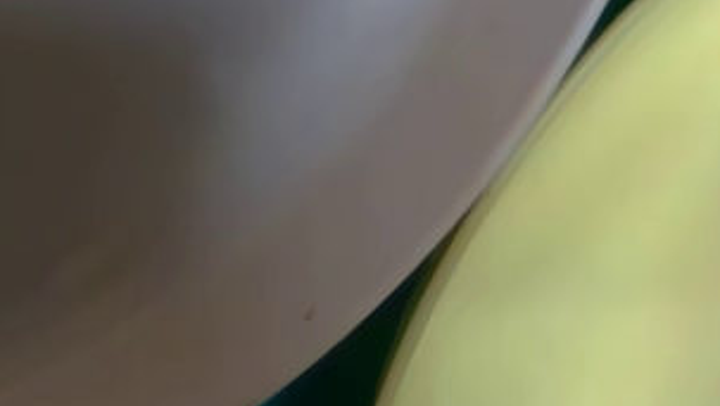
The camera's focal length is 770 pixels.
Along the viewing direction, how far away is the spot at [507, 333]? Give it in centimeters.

~9.7cm.

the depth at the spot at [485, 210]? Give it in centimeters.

~9.3cm.

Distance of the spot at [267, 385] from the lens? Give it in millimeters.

~71mm.

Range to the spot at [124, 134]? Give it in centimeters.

~7.8cm.

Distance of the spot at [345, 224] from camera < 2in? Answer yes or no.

No.

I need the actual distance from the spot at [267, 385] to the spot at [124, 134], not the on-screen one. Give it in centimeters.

~2.9cm.

